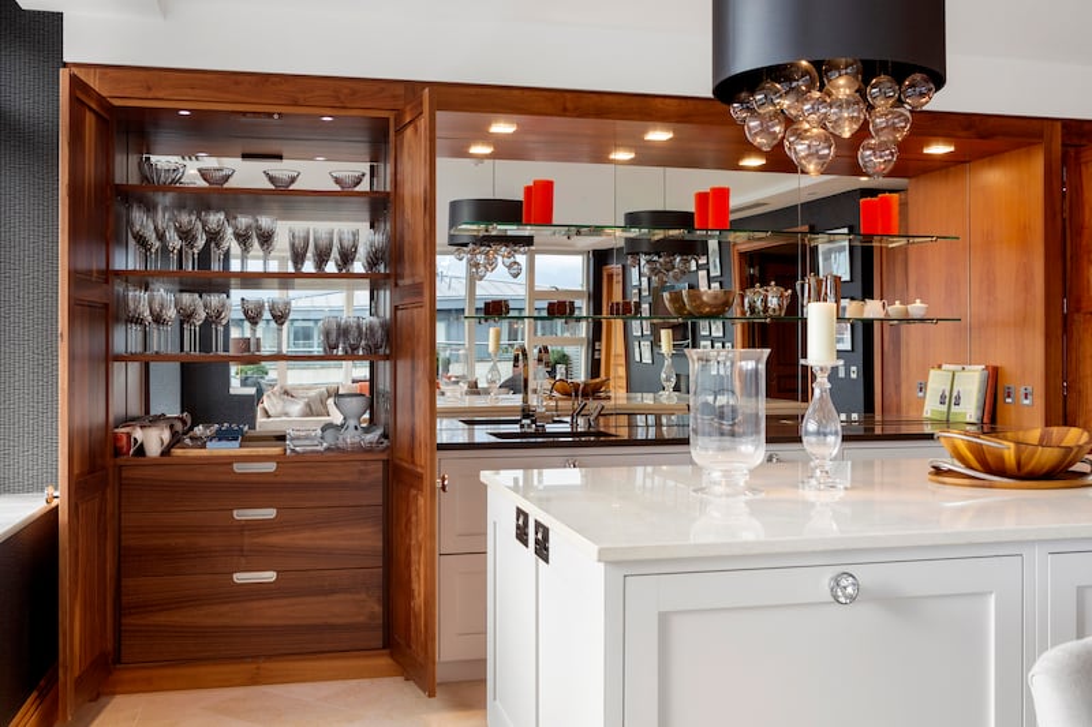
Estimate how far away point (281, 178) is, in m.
3.988
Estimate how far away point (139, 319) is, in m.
3.838
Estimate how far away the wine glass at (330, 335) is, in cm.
398.4
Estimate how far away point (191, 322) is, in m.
3.943
